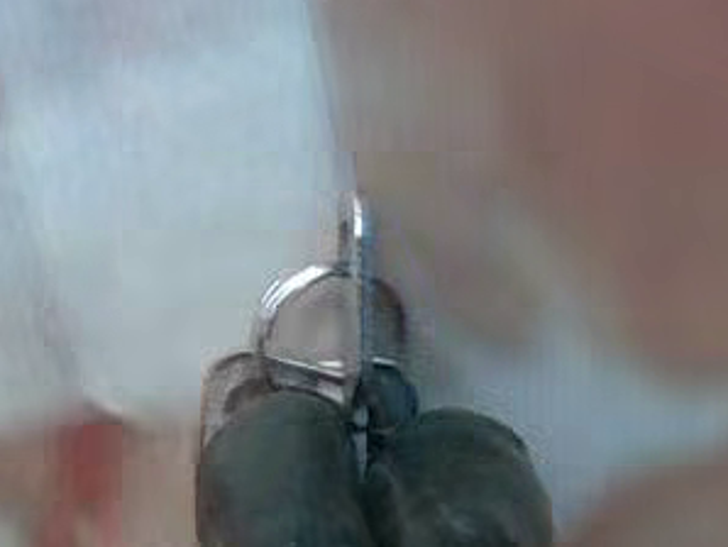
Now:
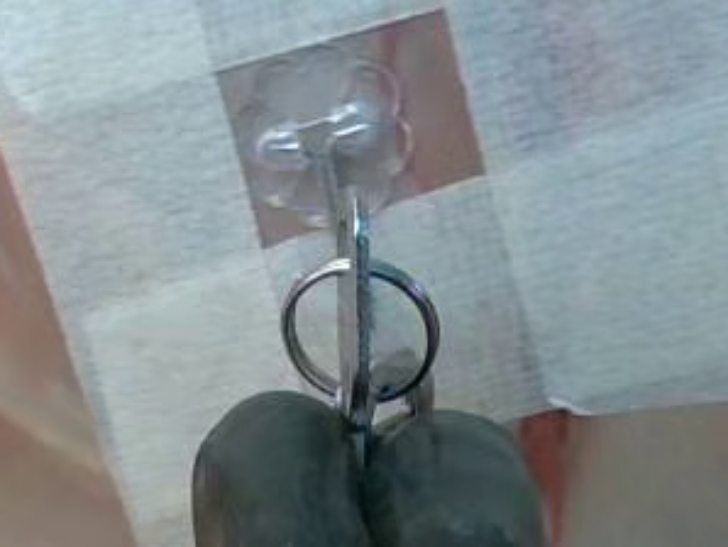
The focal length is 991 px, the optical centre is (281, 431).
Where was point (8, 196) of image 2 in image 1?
out of view
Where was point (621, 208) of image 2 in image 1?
[165, 173]
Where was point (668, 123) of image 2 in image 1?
[215, 74]
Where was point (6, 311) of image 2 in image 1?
out of view
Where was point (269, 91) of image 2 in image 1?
out of view
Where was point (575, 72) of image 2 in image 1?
out of view
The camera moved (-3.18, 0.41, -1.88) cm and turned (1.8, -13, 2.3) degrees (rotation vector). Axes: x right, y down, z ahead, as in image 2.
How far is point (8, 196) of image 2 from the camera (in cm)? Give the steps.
In image 1: out of view, so can't triangulate
Depth by eye ≈ 13.9 cm
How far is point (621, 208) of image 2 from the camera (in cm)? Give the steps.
In image 1: (165, 173)
Lens distortion: small
Corrected for the turn = (165, 173) rotated by (-1.8, 13, -2.3) degrees = (381, 207)
Disparity in x = 381 − 621 = -240 px
Pixels from centre = 381 − 281 = 100 px
Depth = (focal length × move right − pixels from centre × move ahead) ÷ disparity = (991 × (-3.18) − 100 × (-1.88)) ÷ (-240) = (-3151.38 − (-188)) ÷ (-240) = -2963.38 ÷ (-240) = 12.3 cm
